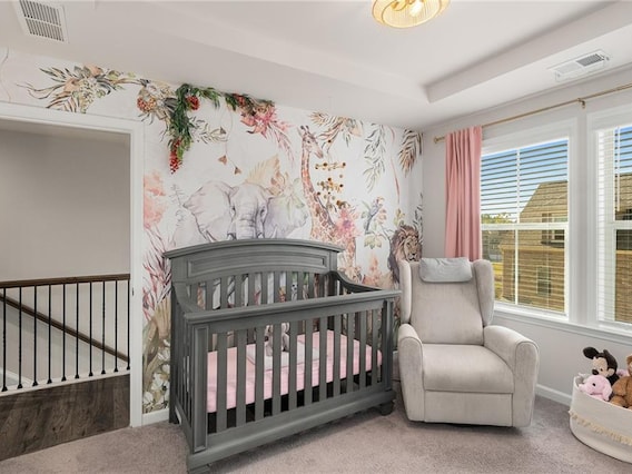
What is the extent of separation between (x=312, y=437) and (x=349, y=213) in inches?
73.0

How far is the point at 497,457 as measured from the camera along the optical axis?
6.39 feet

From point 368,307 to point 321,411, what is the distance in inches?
28.2

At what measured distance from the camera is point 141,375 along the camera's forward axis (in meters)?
2.36

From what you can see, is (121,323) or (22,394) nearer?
(22,394)

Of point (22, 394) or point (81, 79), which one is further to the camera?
point (22, 394)

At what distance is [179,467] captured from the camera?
74.9 inches

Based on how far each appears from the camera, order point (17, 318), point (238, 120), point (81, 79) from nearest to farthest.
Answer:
point (81, 79), point (238, 120), point (17, 318)

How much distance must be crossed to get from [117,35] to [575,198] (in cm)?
312

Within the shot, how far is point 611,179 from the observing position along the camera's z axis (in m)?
2.42

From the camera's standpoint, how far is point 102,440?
85.1 inches

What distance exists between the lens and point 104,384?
3006 mm

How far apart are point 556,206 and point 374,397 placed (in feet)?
6.55

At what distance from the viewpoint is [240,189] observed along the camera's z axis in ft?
8.94

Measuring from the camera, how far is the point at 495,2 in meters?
1.81

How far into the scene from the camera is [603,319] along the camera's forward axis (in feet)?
8.05

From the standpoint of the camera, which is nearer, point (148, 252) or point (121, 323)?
point (148, 252)

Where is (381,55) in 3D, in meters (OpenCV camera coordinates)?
(0.44, -1.22, 2.36)

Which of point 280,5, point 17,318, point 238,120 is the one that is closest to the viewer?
point 280,5

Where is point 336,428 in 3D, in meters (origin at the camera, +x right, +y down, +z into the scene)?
(0.13, 1.24, 2.28)

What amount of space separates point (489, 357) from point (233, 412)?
1.67 metres

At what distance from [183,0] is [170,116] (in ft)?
2.63

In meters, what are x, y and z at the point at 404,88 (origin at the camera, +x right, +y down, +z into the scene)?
(0.68, -1.15, 2.72)
